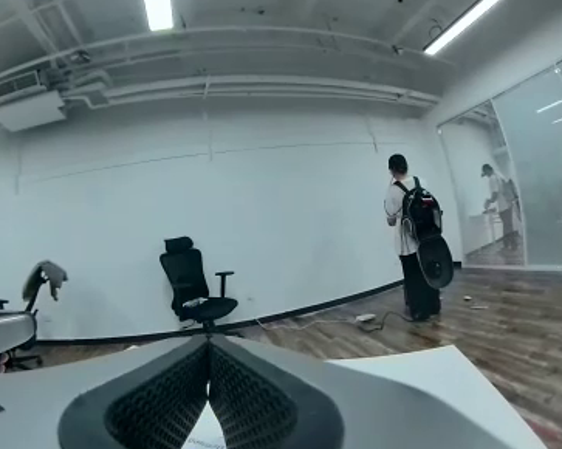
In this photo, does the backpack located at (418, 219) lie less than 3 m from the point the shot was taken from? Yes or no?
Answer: Yes.
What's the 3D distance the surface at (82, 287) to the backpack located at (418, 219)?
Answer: Approx. 3.36 m.
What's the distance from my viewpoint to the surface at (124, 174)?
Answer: Approx. 2.13 m.
